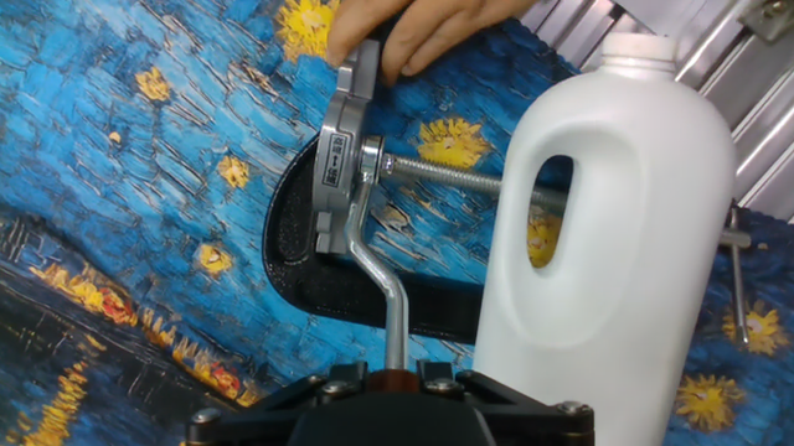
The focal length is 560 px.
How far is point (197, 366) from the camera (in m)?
0.439
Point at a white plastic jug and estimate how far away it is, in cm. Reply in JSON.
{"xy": [607, 236], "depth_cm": 31.3}
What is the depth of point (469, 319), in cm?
41.8
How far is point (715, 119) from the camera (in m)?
0.300
